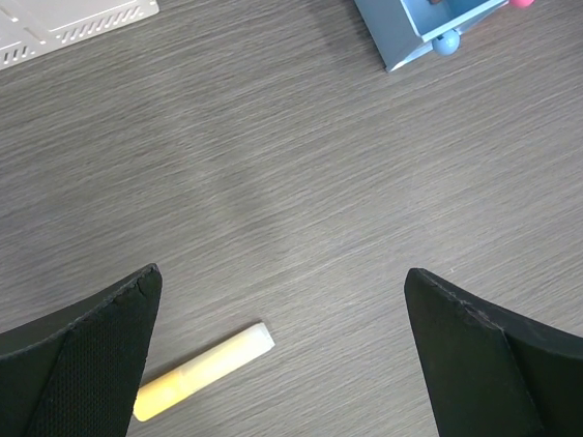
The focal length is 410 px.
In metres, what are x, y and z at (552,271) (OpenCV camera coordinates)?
(0.239, 0.049, 0.365)

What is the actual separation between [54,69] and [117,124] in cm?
5.9

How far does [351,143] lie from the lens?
0.333 metres

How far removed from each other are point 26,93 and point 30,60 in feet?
0.079

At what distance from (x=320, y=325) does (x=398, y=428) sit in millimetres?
119

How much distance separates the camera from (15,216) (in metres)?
0.301

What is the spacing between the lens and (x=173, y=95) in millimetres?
312

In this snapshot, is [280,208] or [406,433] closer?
[280,208]

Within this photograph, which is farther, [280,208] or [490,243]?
[490,243]

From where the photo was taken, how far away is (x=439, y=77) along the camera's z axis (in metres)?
0.341

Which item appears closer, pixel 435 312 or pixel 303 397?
pixel 435 312

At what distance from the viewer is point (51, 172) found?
303mm

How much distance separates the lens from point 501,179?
1.160ft

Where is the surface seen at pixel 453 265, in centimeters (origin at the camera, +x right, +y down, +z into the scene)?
(14.1, 4.1, 35.2)

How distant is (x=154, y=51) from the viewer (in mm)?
308

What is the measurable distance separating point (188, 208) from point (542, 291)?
0.321 metres

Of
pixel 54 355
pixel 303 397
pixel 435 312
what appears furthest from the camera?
pixel 303 397

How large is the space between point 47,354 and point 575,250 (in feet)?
1.389

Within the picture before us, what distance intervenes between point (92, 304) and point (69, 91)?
25.5cm

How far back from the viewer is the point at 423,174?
343 millimetres

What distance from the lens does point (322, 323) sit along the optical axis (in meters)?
0.338

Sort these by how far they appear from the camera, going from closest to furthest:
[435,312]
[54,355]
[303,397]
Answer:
[54,355]
[435,312]
[303,397]

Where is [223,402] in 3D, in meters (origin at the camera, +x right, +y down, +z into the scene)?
(-0.056, 0.150, 0.330)
